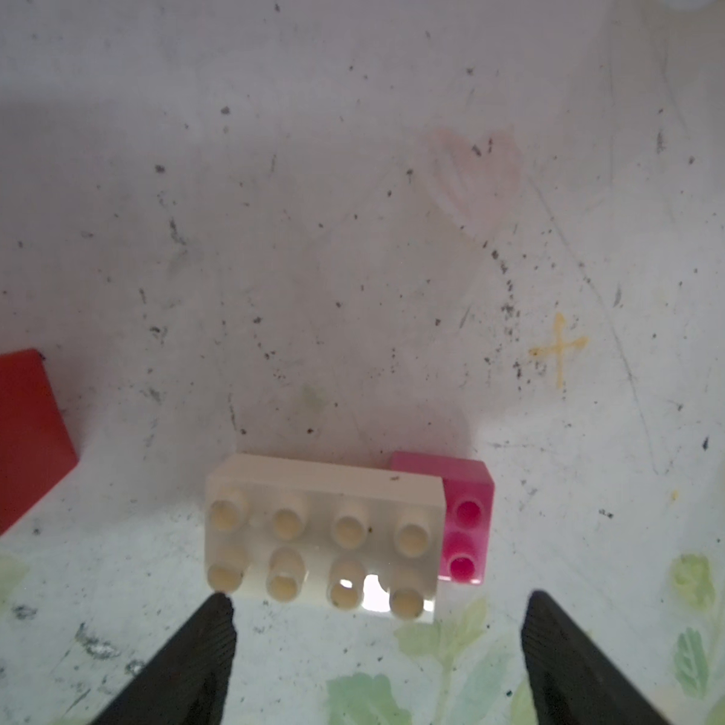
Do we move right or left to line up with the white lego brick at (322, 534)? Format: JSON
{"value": "left"}
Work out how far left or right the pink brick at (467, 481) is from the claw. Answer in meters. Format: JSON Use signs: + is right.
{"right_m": 0.026}
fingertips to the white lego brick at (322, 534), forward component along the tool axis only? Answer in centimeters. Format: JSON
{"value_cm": 1.5}
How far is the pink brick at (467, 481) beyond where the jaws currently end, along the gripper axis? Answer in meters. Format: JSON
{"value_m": 0.033}
